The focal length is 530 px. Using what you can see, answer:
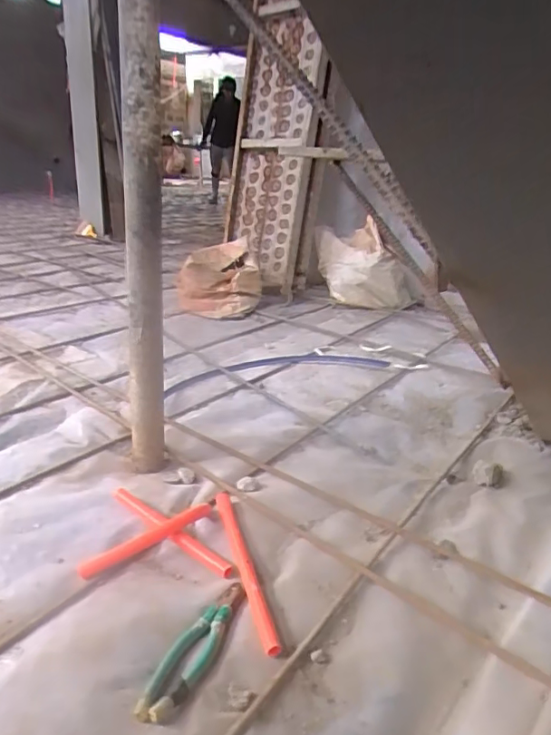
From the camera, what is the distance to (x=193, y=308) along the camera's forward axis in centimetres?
212.8

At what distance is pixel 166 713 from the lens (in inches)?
22.97

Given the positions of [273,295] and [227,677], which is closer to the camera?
[227,677]

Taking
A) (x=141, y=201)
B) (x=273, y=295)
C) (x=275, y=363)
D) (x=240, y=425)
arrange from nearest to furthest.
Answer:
1. (x=141, y=201)
2. (x=240, y=425)
3. (x=275, y=363)
4. (x=273, y=295)

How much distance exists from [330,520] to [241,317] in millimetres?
1332

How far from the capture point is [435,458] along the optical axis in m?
1.168

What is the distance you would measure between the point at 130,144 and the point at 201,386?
75.4cm

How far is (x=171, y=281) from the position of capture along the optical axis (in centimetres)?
264.9

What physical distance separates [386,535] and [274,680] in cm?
33.8

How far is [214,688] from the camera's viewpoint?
24.21 inches

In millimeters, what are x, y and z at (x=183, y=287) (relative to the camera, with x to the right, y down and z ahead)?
(-388, -339, 2251)

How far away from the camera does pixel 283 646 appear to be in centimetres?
66.5

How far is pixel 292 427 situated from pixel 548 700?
0.736 metres

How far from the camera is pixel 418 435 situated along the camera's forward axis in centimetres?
128.1

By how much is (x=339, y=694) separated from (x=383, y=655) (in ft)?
0.269

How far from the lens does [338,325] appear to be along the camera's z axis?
2199 millimetres

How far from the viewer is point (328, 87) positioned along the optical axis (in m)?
2.353

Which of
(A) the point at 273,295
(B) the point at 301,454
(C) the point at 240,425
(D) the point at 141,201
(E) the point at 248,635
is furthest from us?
(A) the point at 273,295

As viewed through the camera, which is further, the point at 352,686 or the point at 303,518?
the point at 303,518

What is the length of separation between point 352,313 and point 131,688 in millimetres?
1972

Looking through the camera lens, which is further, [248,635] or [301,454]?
[301,454]

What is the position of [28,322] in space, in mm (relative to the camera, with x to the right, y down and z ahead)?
(-924, -168, 1994)

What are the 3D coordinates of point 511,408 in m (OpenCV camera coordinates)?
(0.604, 0.105, 1.363)
